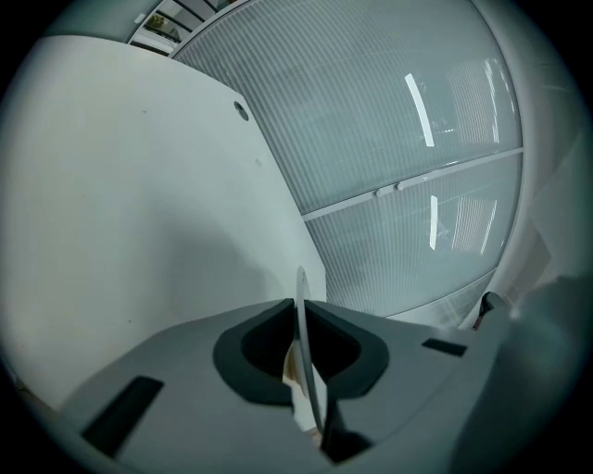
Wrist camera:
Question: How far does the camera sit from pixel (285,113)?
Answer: It's about 43 centimeters away.

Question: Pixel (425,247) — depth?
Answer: Roughly 66 centimeters from the viewpoint.

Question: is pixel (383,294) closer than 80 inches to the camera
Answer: yep

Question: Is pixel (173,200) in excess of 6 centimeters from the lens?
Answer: yep

